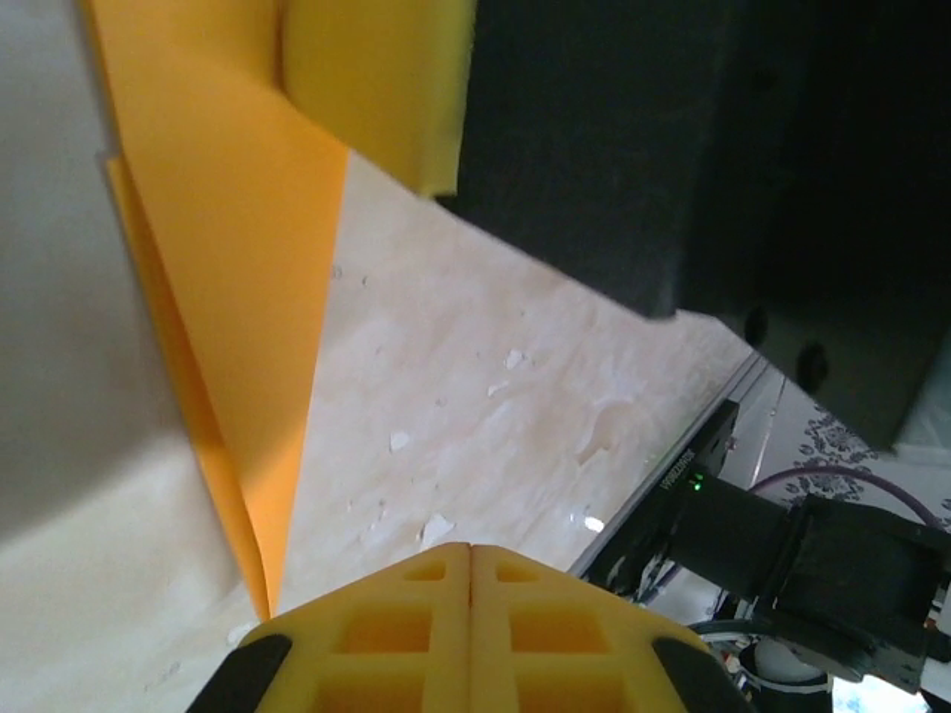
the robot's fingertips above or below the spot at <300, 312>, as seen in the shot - below
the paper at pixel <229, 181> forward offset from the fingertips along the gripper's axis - 1.0 inches
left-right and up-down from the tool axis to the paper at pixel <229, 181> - 1.5 inches left, then 2.2 inches up
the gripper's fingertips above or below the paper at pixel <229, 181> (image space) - below
